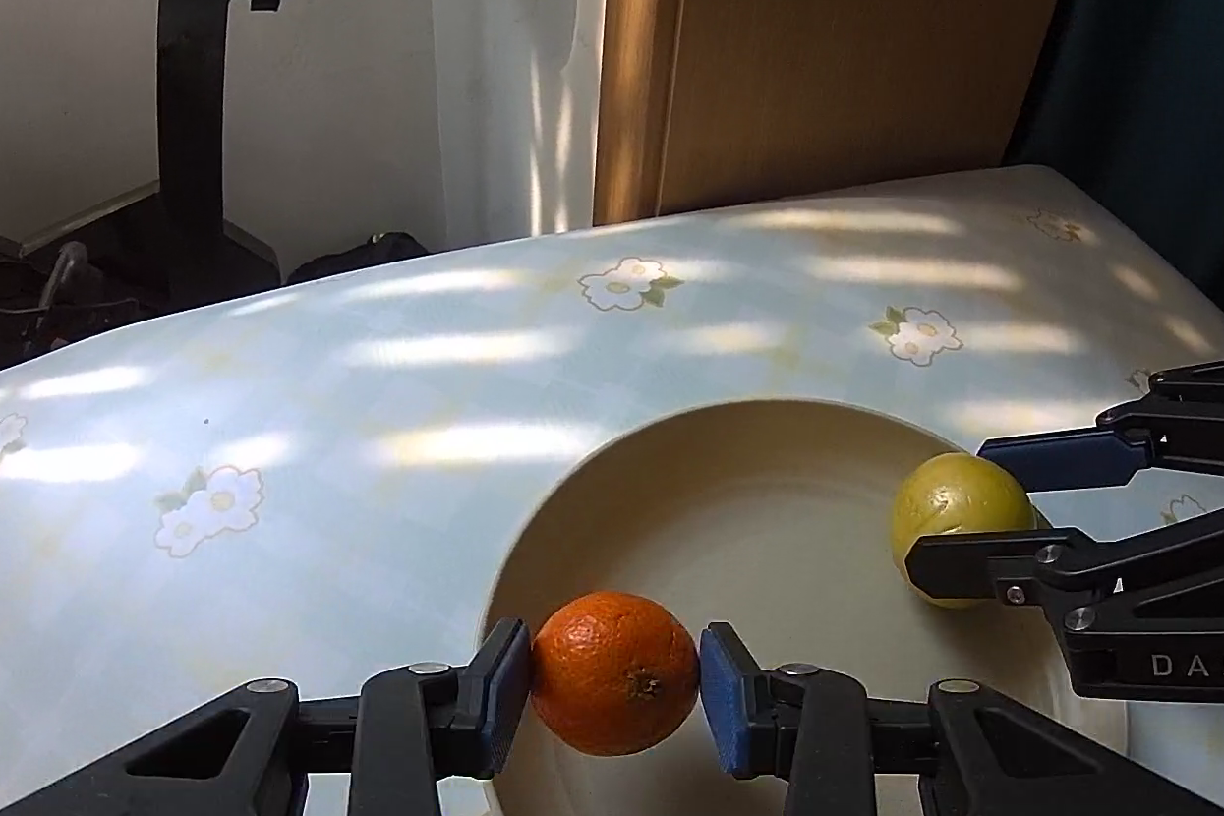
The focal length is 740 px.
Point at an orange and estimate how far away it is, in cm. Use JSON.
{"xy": [615, 669], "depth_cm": 14.1}
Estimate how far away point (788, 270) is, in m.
0.341
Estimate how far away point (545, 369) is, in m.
0.287
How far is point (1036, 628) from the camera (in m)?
0.213
